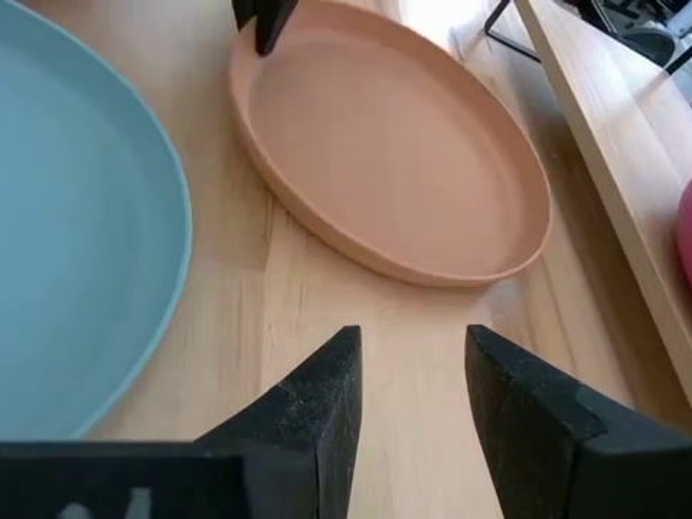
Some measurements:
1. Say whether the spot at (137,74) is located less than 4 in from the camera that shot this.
nope
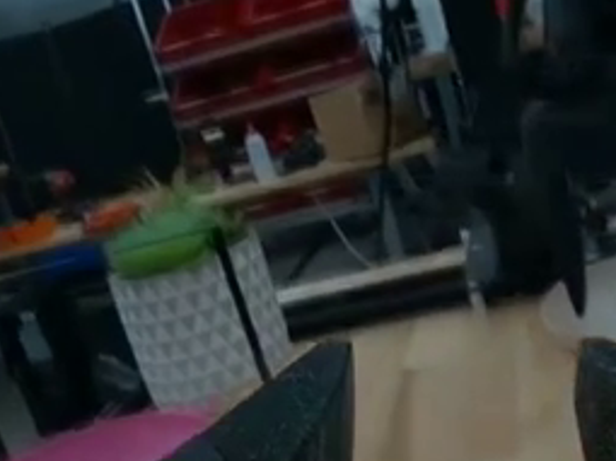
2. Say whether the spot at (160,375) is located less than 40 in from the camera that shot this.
yep
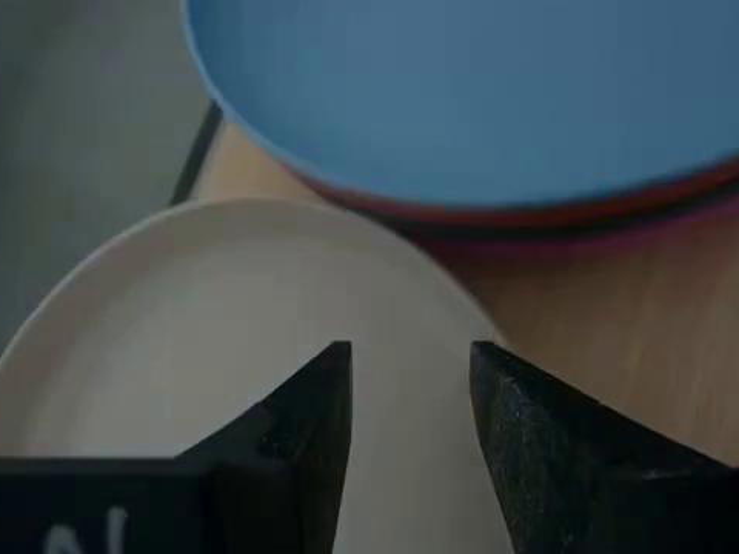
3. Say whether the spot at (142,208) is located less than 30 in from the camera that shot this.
nope
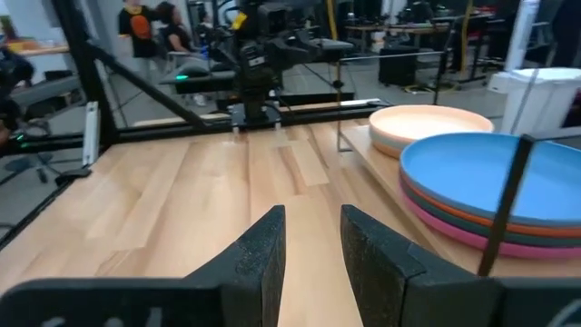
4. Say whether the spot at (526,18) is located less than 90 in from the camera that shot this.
nope
